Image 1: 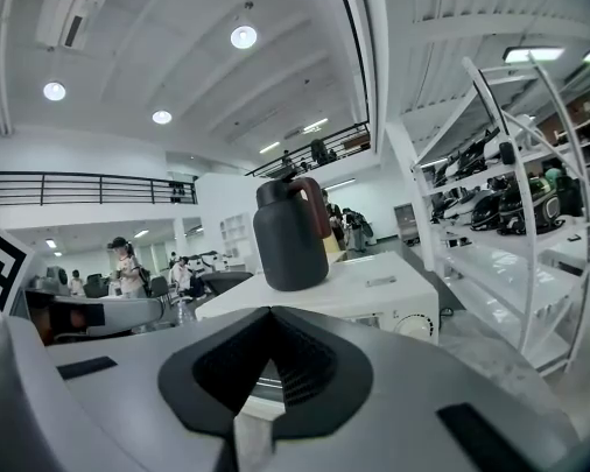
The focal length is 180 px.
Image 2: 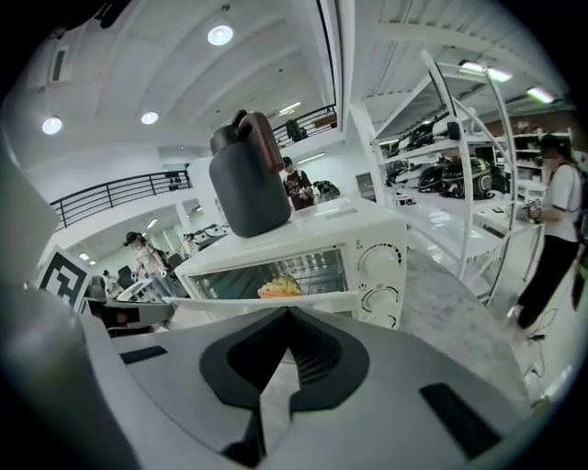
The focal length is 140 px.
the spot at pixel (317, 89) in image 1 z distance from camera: 4.77m
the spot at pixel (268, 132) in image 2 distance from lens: 0.17m
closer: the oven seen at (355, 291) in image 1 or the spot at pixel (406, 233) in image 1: the oven seen at (355, 291) in image 1
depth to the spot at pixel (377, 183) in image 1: 5.15m
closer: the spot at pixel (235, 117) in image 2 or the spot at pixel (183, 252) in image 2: the spot at pixel (235, 117) in image 2
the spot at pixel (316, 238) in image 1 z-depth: 0.33m
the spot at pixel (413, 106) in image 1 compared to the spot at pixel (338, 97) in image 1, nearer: the spot at pixel (413, 106) in image 1
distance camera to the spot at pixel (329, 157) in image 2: 4.75m
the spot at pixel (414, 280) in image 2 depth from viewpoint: 0.31m
